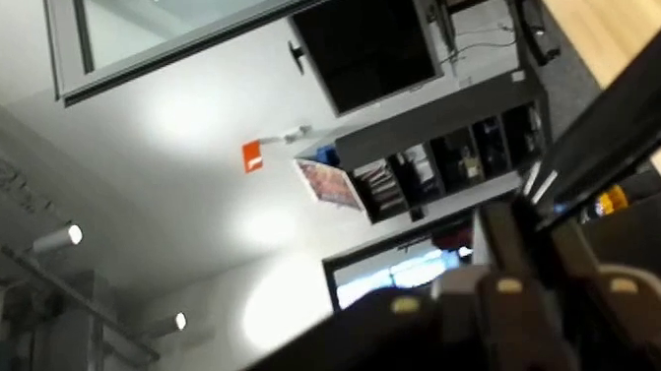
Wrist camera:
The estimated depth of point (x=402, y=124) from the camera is 545 cm.
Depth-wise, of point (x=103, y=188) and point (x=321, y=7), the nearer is point (x=321, y=7).
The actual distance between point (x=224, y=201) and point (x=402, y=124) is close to 144 cm.
